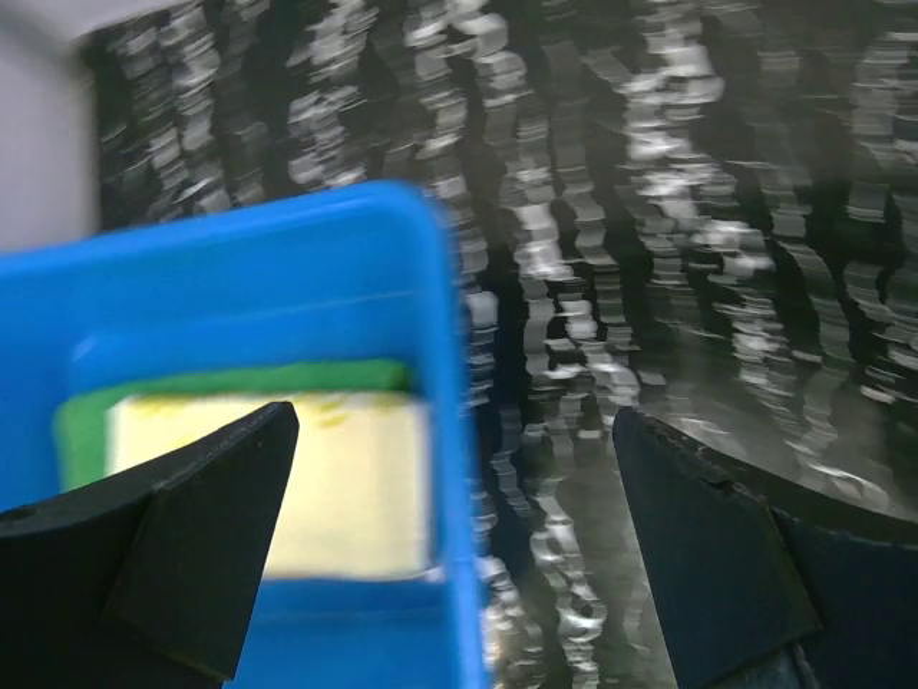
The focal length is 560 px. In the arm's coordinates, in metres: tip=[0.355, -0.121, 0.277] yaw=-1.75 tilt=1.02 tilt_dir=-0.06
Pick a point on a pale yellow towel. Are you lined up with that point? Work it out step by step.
Pale yellow towel: at (352, 523)
Where the gripper would land, going straight down: (522, 429)
Offset right in the picture ~ -0.114 m
Offset up in the picture ~ -0.066 m
Picture right, in the arm's axes = (cos(yaw), sin(yaw)) = (cos(-1.75), sin(-1.75)) = (-0.178, -0.984)
Picture up, in the arm's axes = (-sin(yaw), cos(yaw)) = (0.984, -0.178)
Move = offset right * picture right + offset up * picture up = -0.114 * (-0.178, -0.984) + (-0.066) * (0.984, -0.178) = (-0.045, 0.124) m
New position = tip + move = (0.355, -0.121) + (-0.045, 0.124) = (0.310, 0.003) m
Length of the move = sqrt((-0.045)**2 + 0.124**2) = 0.132 m
Lined up (within 0.02 m)? 0.132 >= 0.02, so no
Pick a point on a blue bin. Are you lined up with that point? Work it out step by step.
Blue bin: at (330, 276)
Where the gripper would land, going straight down: (522, 429)
Offset right in the picture ~ -0.132 m
Offset up in the picture ~ 0.105 m
Picture right, in the arm's axes = (cos(yaw), sin(yaw)) = (cos(-1.75), sin(-1.75)) = (-0.178, -0.984)
Picture up, in the arm's axes = (-sin(yaw), cos(yaw)) = (0.984, -0.178)
Move = offset right * picture right + offset up * picture up = -0.132 * (-0.178, -0.984) + 0.105 * (0.984, -0.178) = (0.127, 0.111) m
New position = tip + move = (0.355, -0.121) + (0.127, 0.111) = (0.482, -0.010) m
Length of the move = sqrt(0.127**2 + 0.111**2) = 0.169 m
Lined up (within 0.02 m)? 0.169 >= 0.02, so no
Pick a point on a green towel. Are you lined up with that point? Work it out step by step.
Green towel: at (81, 415)
Where the gripper would land, going straight down: (522, 429)
Offset right in the picture ~ -0.358 m
Offset up in the picture ~ 0.005 m
Picture right, in the arm's axes = (cos(yaw), sin(yaw)) = (cos(-1.75), sin(-1.75)) = (-0.178, -0.984)
Picture up, in the arm's axes = (-sin(yaw), cos(yaw)) = (0.984, -0.178)
Move = offset right * picture right + offset up * picture up = -0.358 * (-0.178, -0.984) + 0.005 * (0.984, -0.178) = (0.069, 0.351) m
New position = tip + move = (0.355, -0.121) + (0.069, 0.351) = (0.424, 0.230) m
Length of the move = sqrt(0.069**2 + 0.351**2) = 0.358 m
Lined up (within 0.02 m)? 0.358 >= 0.02, so no
